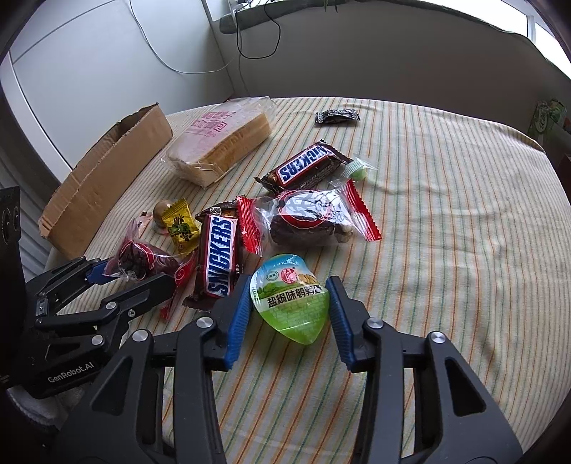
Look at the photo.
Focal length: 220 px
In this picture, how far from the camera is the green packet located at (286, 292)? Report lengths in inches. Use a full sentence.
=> Judging by eye, the green packet located at (286, 292) is 4.3 inches from the camera.
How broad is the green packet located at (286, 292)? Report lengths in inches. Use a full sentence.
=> The real width of the green packet located at (286, 292) is roughly 1.4 inches.
